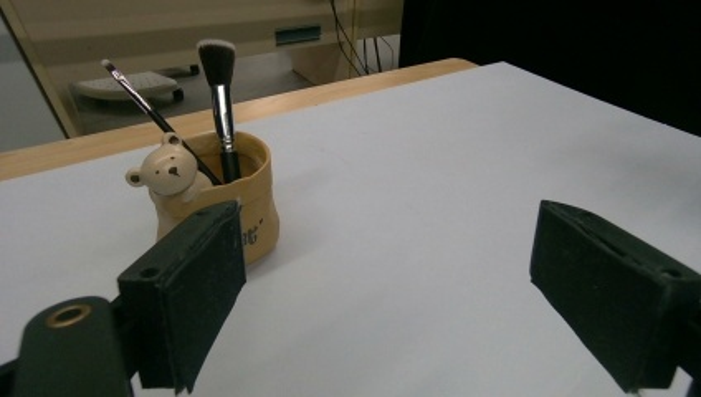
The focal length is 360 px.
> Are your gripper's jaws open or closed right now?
My gripper's jaws are wide open.
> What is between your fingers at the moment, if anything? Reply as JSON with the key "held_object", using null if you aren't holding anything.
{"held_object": null}
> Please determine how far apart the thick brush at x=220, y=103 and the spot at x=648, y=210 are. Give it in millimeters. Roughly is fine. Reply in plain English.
distance from the thick brush at x=220, y=103 to the spot at x=648, y=210 is roughly 395 mm
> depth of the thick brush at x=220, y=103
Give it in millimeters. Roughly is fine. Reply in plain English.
The camera sees the thick brush at x=220, y=103 at a depth of 247 mm.
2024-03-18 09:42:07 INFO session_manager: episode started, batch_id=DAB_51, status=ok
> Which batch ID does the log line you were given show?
DAB_51
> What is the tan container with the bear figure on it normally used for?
It is normally used for holding small items upright, such as brushes or pens.
